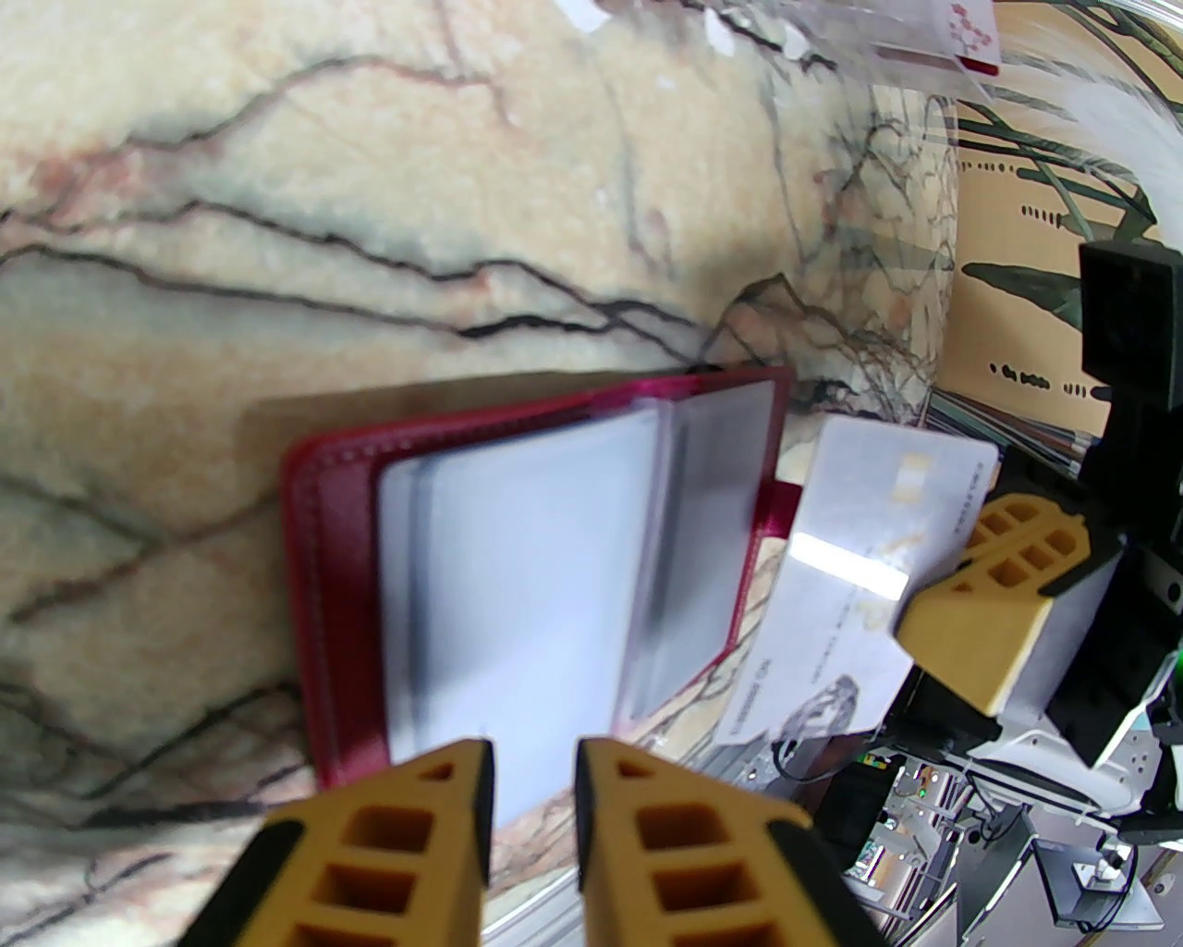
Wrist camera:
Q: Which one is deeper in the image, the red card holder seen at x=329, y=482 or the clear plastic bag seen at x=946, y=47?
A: the clear plastic bag
